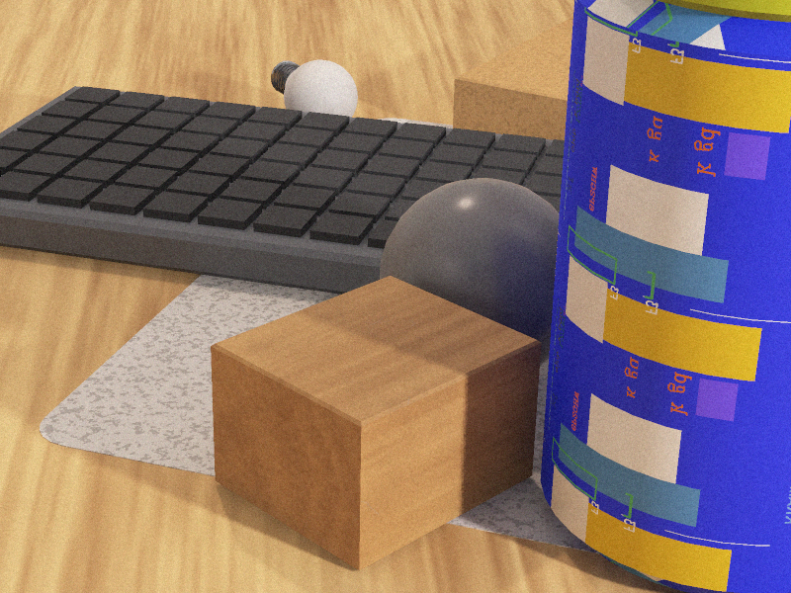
For the block near [374, 416] versus the bulb near [315, 87], the deeper object is the bulb.
The camera's distance to the surface at [555, 362] comes out to 355 millimetres.
The surface at [36, 64] lies at roughly 701 millimetres from the camera.
The surface at [573, 275] is at a depth of 338 millimetres.
The camera's distance to the surface at [502, 504] comes out to 379 millimetres.
